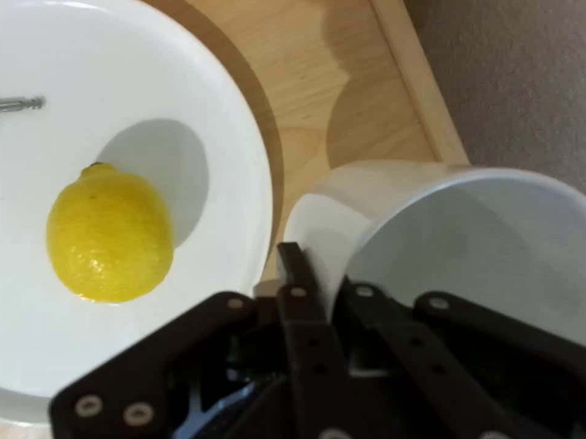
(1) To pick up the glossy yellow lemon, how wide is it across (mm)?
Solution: 67 millimetres.
